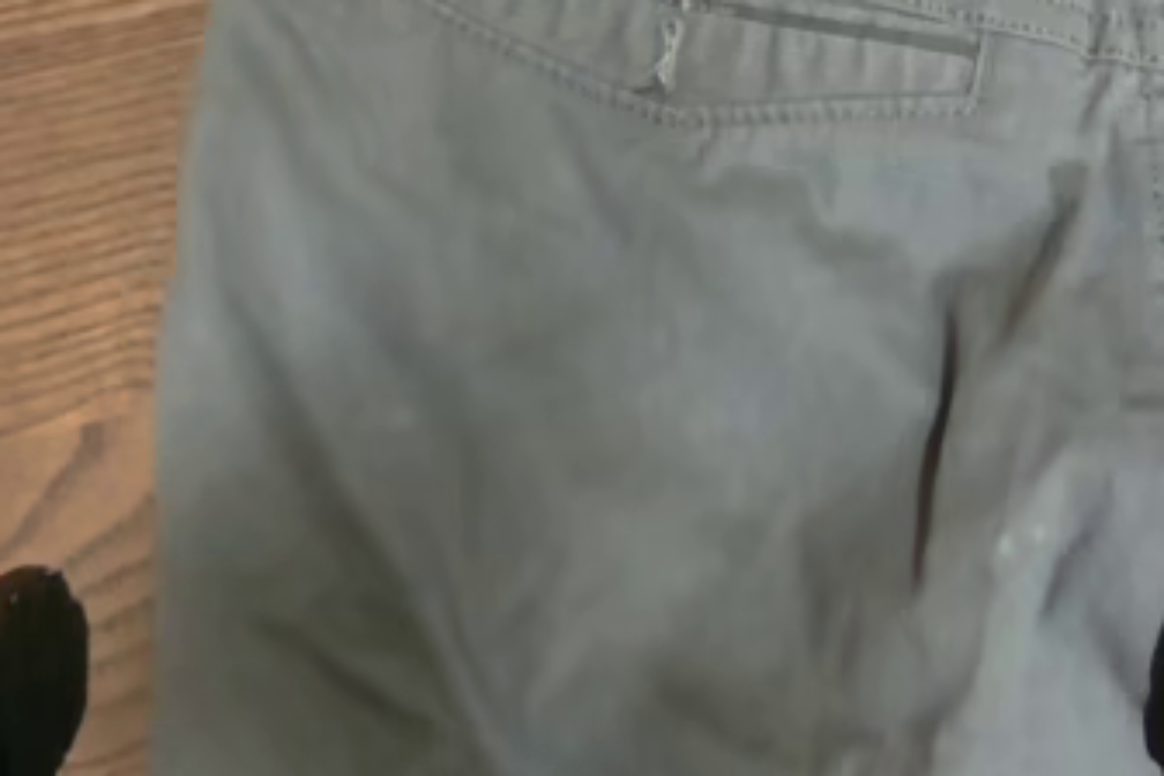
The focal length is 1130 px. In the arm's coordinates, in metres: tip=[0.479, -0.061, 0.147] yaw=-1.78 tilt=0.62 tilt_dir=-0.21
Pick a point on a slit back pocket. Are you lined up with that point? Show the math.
Slit back pocket: pixel (701, 46)
Spot straight below the gripper: (615, 507)
Offset right in the picture: about 0.018 m
Offset up in the picture: about 0.104 m
Picture right, in the arm's axes = (cos(yaw), sin(yaw)) = (cos(-1.78), sin(-1.78)) = (-0.208, -0.978)
Picture up, in the arm's axes = (-sin(yaw), cos(yaw)) = (0.978, -0.208)
Move = offset right * picture right + offset up * picture up = 0.018 * (-0.208, -0.978) + 0.104 * (0.978, -0.208) = (0.098, -0.039) m
Goal = tip + move = (0.479, -0.061) + (0.098, -0.039) = (0.577, -0.100) m
Length of the move = sqrt(0.098^2 + (-0.039)^2) = 0.105 m
Lined up (within 0.02 m)? 0.105 >= 0.02, so no
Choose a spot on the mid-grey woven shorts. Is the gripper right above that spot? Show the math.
Mid-grey woven shorts: pixel (954, 178)
Spot straight below the gripper: (615, 507)
Offset right in the picture: about 0.075 m
Offset up in the picture: about 0.074 m
Picture right, in the arm's axes = (cos(yaw), sin(yaw)) = (cos(-1.78), sin(-1.78)) = (-0.208, -0.978)
Picture up, in the arm's axes = (-sin(yaw), cos(yaw)) = (0.978, -0.208)
Move = offset right * picture right + offset up * picture up = 0.075 * (-0.208, -0.978) + 0.074 * (0.978, -0.208) = (0.057, -0.089) m
Goal = tip + move = (0.479, -0.061) + (0.057, -0.089) = (0.536, -0.150) m
Length of the move = sqrt(0.057^2 + (-0.089)^2) = 0.106 m
Lined up (within 0.02 m)? 0.106 >= 0.02, so no
